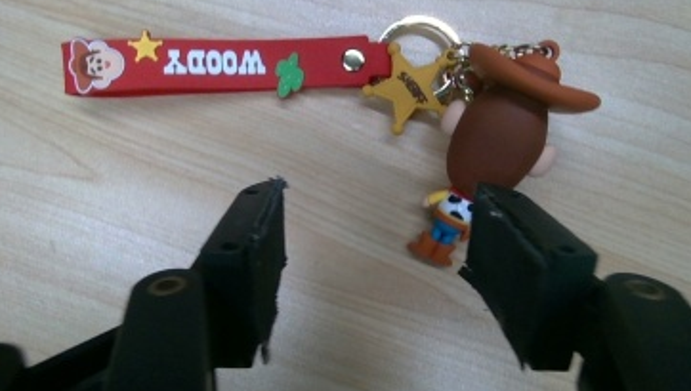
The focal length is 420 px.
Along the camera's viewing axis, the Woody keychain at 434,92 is 14cm out.
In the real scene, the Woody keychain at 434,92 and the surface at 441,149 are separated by 2cm, point to point.
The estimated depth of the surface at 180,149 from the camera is 15cm.
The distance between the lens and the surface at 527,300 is 8cm.
